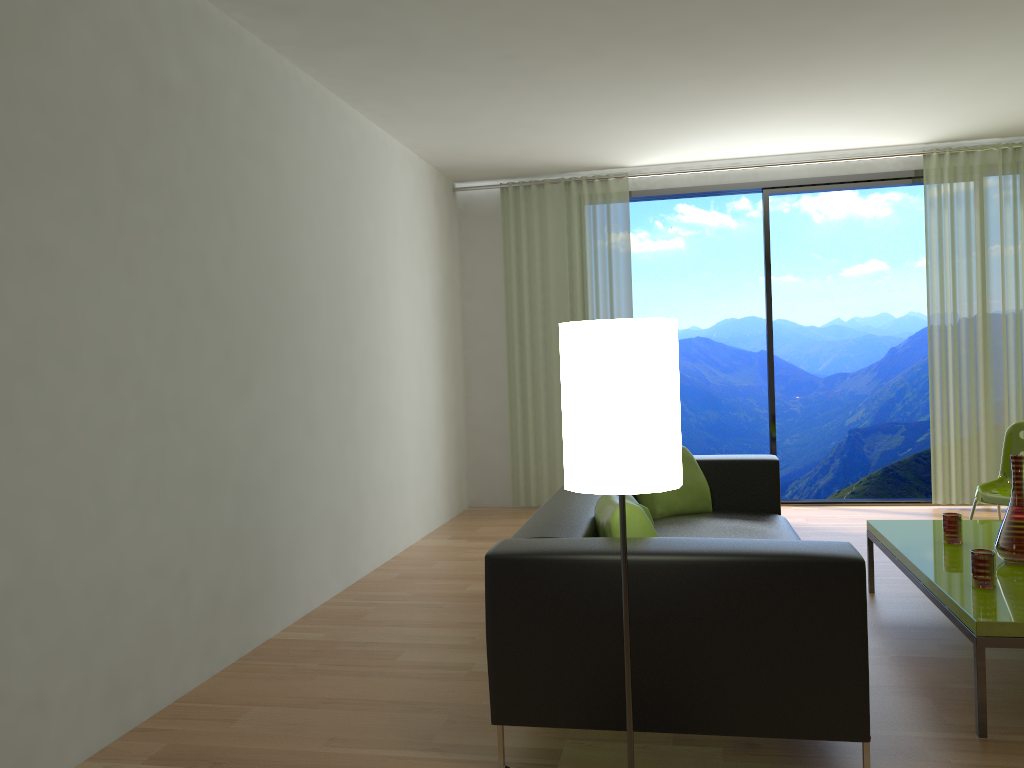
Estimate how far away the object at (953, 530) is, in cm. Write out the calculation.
Opposite edges: (952, 512), (952, 544)
Physical size ≈ 13.5 cm
Size in the image = 544 − 512 = 32 px
Focal length ≈ 890 px
Depth = focal length × physical size / size in the image = 890 × 13.5 / 32 = 375.5 cm
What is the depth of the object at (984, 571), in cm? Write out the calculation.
Opposite edges: (982, 548), (982, 589)
Physical size ≈ 13.8 cm
Size in the image = 589 − 548 = 41 px
Depth = focal length × physical size / size in the image = 890 × 13.8 / 41 = 299.6 cm
